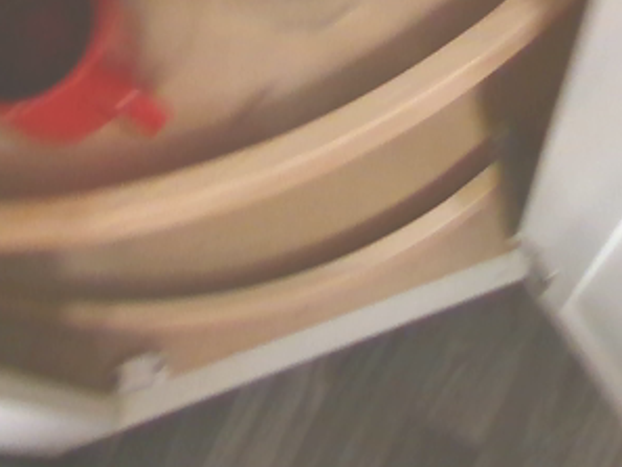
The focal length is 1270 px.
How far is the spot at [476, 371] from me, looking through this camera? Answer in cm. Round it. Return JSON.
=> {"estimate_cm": 109}
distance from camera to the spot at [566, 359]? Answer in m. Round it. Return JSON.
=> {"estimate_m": 1.08}
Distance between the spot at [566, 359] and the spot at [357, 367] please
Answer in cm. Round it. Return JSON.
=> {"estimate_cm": 18}
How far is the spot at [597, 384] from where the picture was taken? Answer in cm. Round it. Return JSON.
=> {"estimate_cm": 107}
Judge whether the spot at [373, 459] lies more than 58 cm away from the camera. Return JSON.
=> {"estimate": true}
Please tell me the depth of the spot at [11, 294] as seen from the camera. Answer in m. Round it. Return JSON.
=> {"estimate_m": 0.90}
